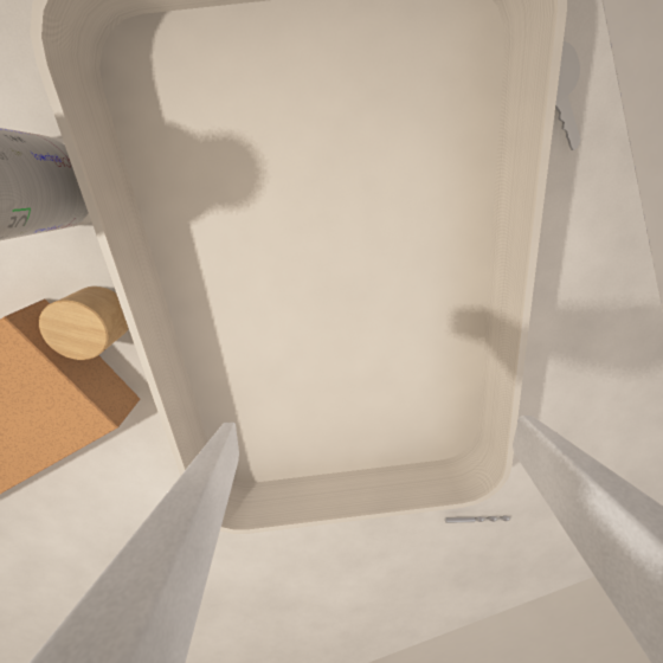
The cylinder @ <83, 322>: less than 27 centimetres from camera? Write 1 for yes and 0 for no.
1
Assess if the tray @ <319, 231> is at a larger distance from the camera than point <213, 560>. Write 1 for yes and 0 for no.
0
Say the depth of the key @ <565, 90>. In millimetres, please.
196
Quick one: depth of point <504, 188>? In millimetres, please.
203
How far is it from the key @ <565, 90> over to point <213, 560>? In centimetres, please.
43.4
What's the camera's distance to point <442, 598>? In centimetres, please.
36.8
